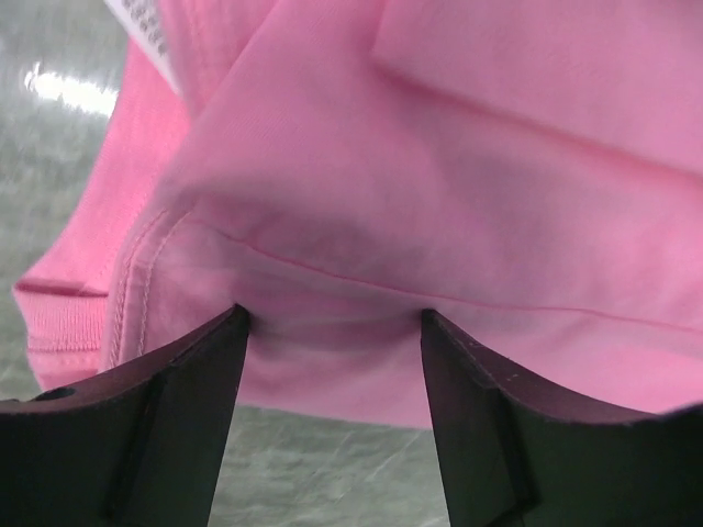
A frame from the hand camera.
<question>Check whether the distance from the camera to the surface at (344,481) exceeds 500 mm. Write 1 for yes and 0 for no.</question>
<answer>0</answer>
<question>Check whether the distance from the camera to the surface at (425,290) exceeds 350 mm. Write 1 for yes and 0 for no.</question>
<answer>0</answer>
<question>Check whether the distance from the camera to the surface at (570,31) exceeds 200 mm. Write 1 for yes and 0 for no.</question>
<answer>0</answer>
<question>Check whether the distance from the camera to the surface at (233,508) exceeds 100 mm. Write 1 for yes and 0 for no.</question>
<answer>1</answer>
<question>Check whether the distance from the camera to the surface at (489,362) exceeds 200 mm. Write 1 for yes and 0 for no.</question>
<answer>0</answer>
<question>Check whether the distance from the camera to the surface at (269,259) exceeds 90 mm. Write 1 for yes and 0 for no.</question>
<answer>1</answer>
